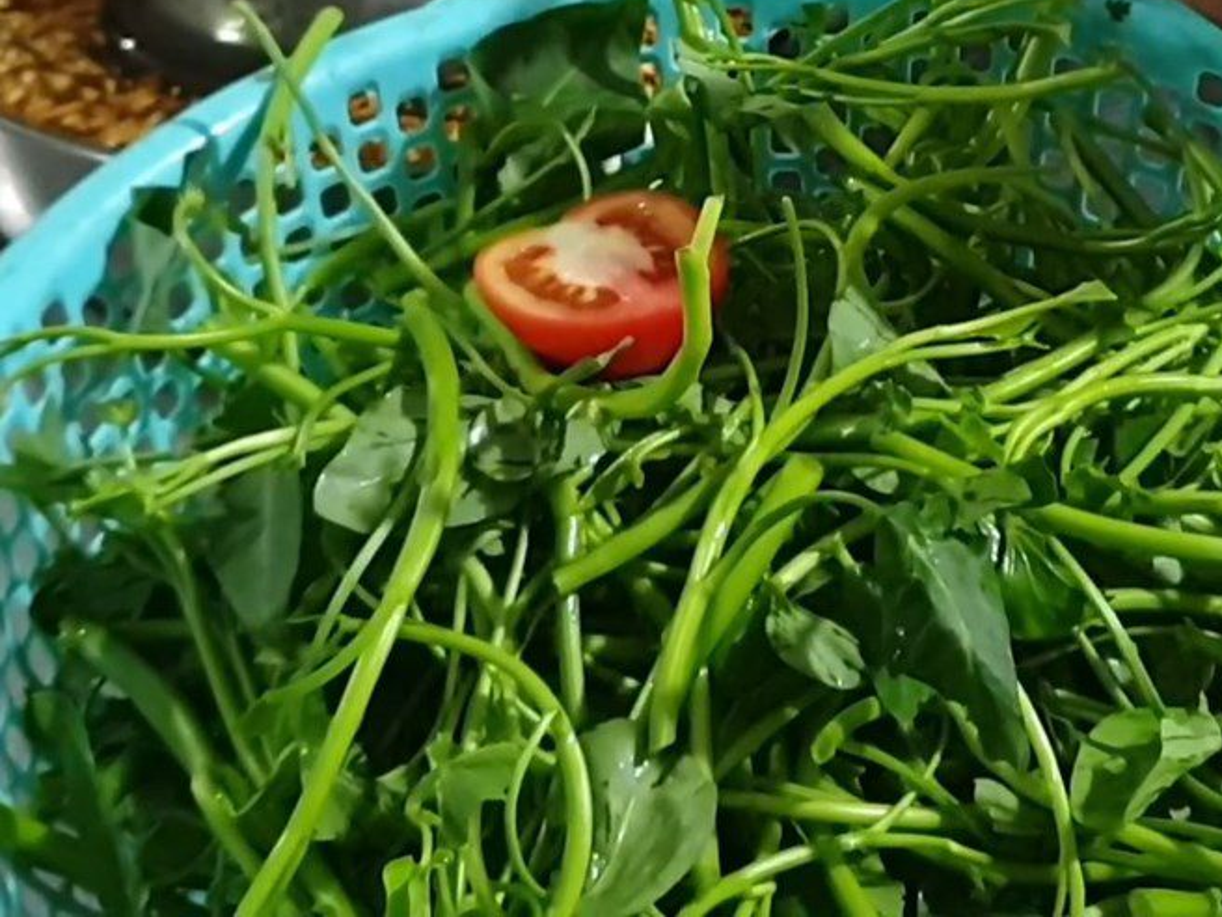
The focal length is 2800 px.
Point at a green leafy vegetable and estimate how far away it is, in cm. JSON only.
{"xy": [947, 623], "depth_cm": 62.5}
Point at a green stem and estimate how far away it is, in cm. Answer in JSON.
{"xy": [1170, 545], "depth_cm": 66.8}
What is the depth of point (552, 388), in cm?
67.5
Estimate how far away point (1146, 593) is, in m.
0.69
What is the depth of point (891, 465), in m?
0.67
